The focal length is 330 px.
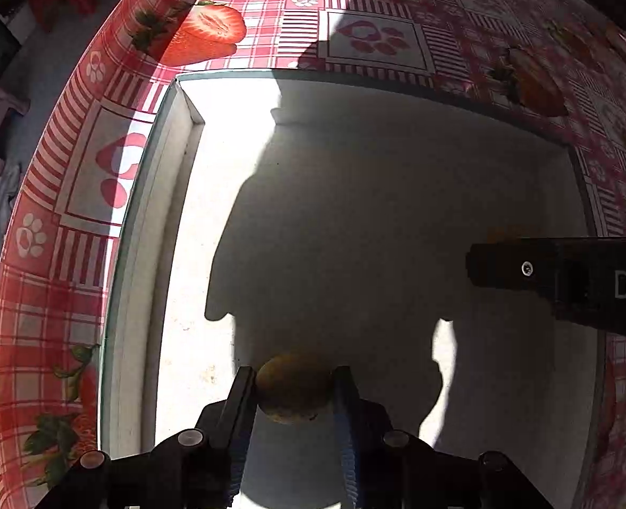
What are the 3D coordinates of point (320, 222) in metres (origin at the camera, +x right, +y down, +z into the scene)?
(0.004, -0.014, 0.145)

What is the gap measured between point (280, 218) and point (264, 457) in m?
0.103

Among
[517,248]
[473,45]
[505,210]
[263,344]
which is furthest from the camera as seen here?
[473,45]

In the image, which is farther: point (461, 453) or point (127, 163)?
point (127, 163)

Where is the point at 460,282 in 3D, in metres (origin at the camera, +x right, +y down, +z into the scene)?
(0.068, 0.011, 0.140)

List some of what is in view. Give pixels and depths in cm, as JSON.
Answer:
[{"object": "dull greenish-brown fruit", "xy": [294, 389], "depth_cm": 10.4}, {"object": "white tray", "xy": [398, 184], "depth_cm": 15.2}]

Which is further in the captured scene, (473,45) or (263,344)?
(473,45)

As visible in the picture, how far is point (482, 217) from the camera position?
0.493 feet

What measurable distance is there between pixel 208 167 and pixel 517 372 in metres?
0.180

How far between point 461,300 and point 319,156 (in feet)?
0.309

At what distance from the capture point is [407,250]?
5.63 inches

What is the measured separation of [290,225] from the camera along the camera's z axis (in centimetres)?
14.4

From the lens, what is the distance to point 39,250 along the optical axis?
104 mm

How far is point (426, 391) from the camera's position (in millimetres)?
125

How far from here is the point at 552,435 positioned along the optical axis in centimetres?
11.8

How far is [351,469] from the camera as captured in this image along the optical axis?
0.067 m

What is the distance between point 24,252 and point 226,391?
4.10 inches

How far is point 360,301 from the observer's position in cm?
13.5
